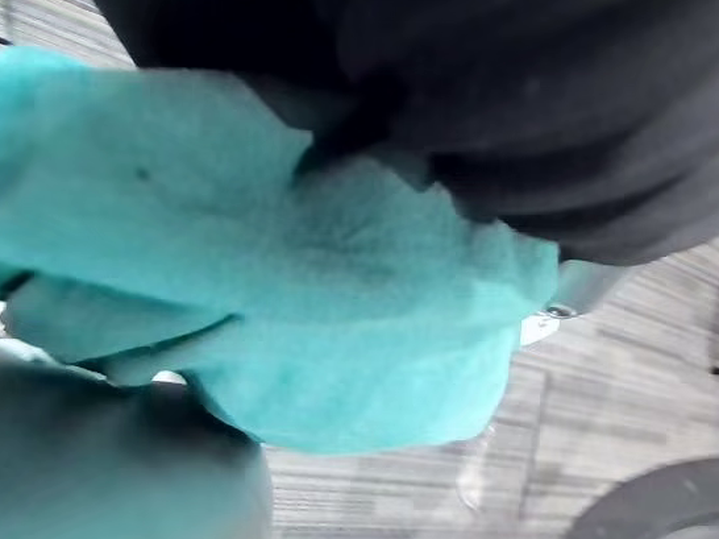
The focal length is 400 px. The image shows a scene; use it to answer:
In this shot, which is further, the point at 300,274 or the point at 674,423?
the point at 674,423

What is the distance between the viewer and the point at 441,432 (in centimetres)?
9.7

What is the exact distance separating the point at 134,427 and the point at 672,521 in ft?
1.953

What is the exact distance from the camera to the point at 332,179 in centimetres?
7.2

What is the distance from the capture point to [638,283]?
866mm

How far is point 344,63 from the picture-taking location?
0.218 ft

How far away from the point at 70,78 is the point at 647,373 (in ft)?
3.629

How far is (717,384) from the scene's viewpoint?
0.971m

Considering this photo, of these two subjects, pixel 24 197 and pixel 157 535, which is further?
pixel 157 535

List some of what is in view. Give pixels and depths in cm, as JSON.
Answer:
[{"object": "bunched teal cloth", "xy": [344, 305], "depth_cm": 7.3}]

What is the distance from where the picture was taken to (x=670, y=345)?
904mm

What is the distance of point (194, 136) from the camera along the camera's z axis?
0.067m

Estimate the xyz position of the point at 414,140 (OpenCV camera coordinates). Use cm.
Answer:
(0.9, -2.2, 6.9)

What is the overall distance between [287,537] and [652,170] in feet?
2.214

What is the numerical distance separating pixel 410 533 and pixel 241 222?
0.737 m

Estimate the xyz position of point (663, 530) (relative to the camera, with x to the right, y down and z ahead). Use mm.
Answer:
(356, 306, 430)

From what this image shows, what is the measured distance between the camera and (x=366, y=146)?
7.2cm
